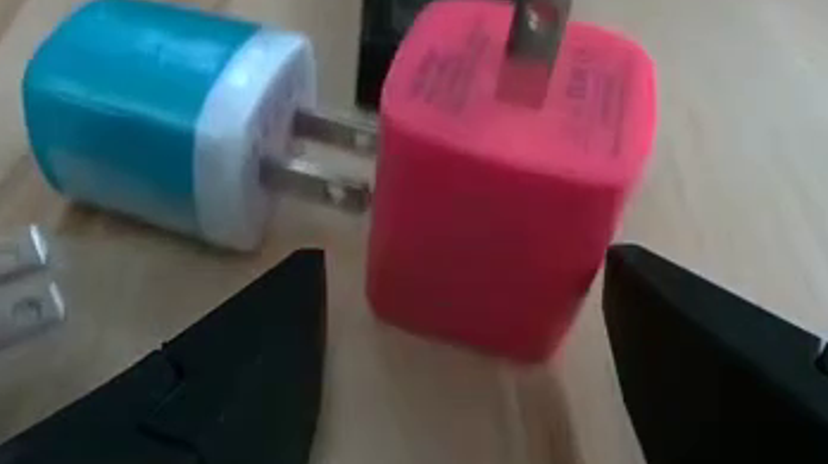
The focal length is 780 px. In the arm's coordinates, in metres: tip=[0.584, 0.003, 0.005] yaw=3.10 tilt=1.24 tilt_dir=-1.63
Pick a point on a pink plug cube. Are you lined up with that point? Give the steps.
Pink plug cube: at (512, 177)
Where the gripper would land if it went straight down: (488, 290)
Offset right in the image ≈ -0.002 m
Offset up in the image ≈ -0.005 m, ignoring height (the point only appears above the landing spot because of the viewpoint)
Image right, in the arm's axes = (cos(yaw), sin(yaw)) = (cos(3.10), sin(3.10)) = (-0.999, 0.042)
Image up, in the arm's axes = (-sin(yaw), cos(yaw)) = (-0.042, -0.999)
Move = offset right × image right + offset up × image up = -0.002 × (-0.999, 0.042) + (-0.005) × (-0.042, -0.999) = (0.002, 0.005) m
Goal = tip + move = (0.584, 0.003) + (0.002, 0.005) = (0.586, 0.008) m
Distance to move = √(0.002² + 0.005²) = 0.005 m
Lined up (within 0.02 m)? 0.005 < 0.02, so yes
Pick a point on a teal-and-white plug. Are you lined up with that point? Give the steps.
Teal-and-white plug: at (167, 115)
Where the gripper would land if it went straight down: (488, 290)
Offset right in the image ≈ -0.046 m
Offset up in the image ≈ 0.012 m
Image right, in the arm's axes = (cos(yaw), sin(yaw)) = (cos(3.10), sin(3.10)) = (-0.999, 0.042)
Image up, in the arm's axes = (-sin(yaw), cos(yaw)) = (-0.042, -0.999)
Move = offset right × image right + offset up × image up = -0.046 × (-0.999, 0.042) + 0.012 × (-0.042, -0.999) = (0.045, -0.014) m
Goal = tip + move = (0.584, 0.003) + (0.045, -0.014) = (0.629, -0.011) m
Distance to move = √(0.045² + (-0.014)²) = 0.047 m
Lined up (within 0.02 m)? 0.047 ≥ 0.02, so no
